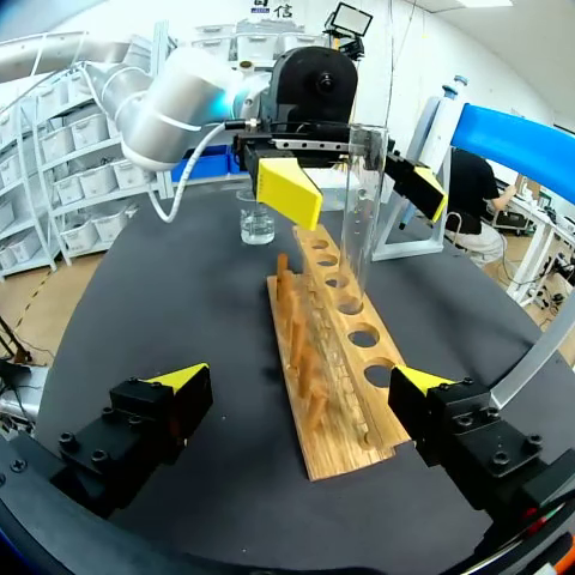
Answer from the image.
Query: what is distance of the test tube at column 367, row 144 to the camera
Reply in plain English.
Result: From where the picture was taken, the test tube at column 367, row 144 is about 11.1 cm away.
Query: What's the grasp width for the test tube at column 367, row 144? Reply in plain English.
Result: From the image, the width of the test tube at column 367, row 144 is estimated at 1.9 cm.
